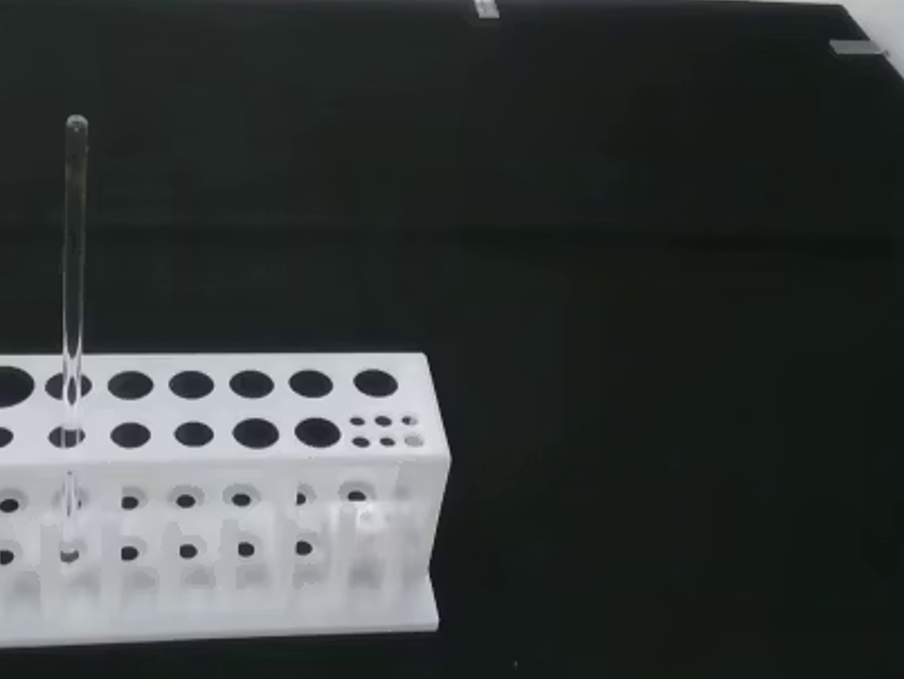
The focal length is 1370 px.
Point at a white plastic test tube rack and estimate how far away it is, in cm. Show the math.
Position in the image: (239, 495)
Edge pixels: (192, 357), (194, 638)
Size in the image = sqrt((194 - 192)^2 + (638 - 357)^2) = 281 px
True size ≈ 13.1 cm
Distance from the camera = focal length * true size / size in the image = 1370 * 13.1 / 281 = 63.9 cm
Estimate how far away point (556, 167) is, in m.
0.980
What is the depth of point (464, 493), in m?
0.730
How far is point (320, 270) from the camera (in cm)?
86.3
